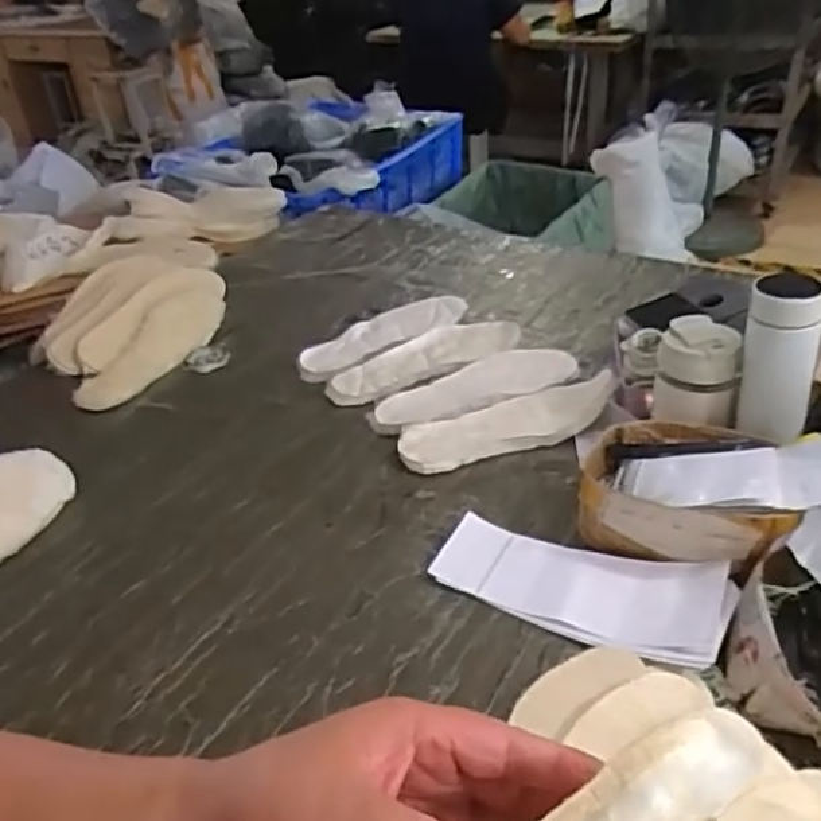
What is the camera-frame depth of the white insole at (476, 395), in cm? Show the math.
Opposite edges: (375, 418), (572, 356)
Physical size parallel to the image plane: about 26.8 cm
Size in the image = sqrt((572 - 375)^2 + (418 - 356)^2) = 207 px
Focal length: about 800 px
Distance from the camera = focal length * physical size / size in the image = 800 * 26.8 / 207 = 103.6 cm
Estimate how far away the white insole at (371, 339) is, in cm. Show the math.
Opposite edges: (298, 371), (461, 298)
Physical size parallel to the image plane: about 26.1 cm
Size in the image = sqrt((461 - 298)^2 + (371 - 298)^2) = 179 px
Distance from the camera = focal length * physical size / size in the image = 800 * 26.1 / 179 = 116.6 cm
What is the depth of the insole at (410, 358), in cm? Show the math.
Opposite edges: (326, 395), (515, 323)
Physical size parallel to the image plane: about 28.0 cm
Size in the image = sqrt((515 - 326)^2 + (395 - 323)^2) = 202 px
Distance from the camera = focal length * physical size / size in the image = 800 * 28.0 / 202 = 110.9 cm
